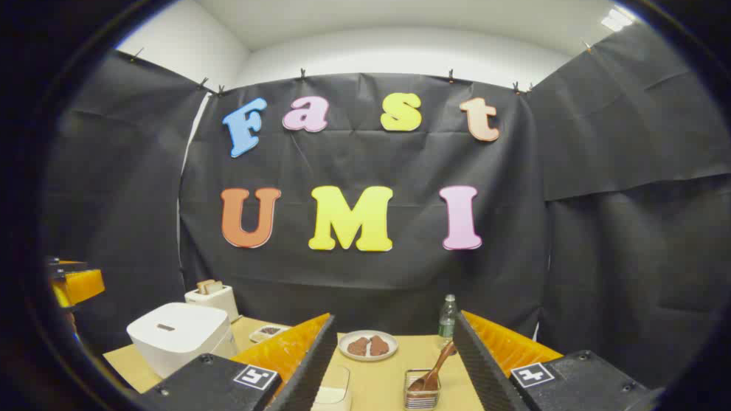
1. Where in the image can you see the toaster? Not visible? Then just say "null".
(212,299)
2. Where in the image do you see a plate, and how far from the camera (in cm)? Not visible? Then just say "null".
(368,345), 66.4 centimetres
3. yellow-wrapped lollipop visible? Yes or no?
No
